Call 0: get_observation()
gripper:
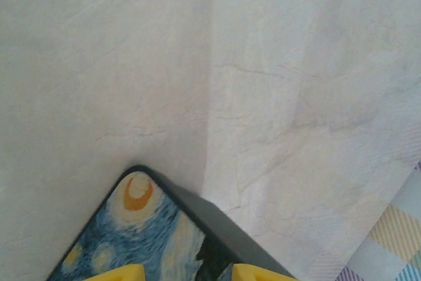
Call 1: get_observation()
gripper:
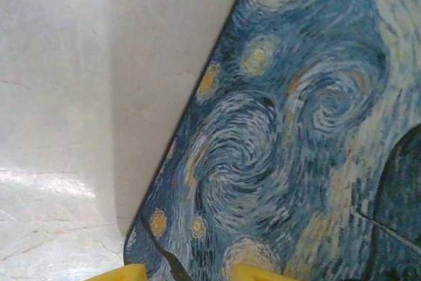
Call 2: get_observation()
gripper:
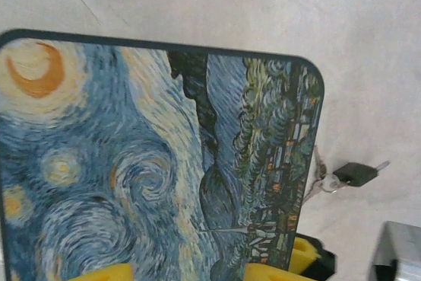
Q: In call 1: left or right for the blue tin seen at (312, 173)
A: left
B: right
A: B
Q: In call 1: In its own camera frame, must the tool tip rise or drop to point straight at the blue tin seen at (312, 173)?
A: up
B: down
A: A
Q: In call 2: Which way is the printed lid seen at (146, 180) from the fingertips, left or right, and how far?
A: Left: 17 mm
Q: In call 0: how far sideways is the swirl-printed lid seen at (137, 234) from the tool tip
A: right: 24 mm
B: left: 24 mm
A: B
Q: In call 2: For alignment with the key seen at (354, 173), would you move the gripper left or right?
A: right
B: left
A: A
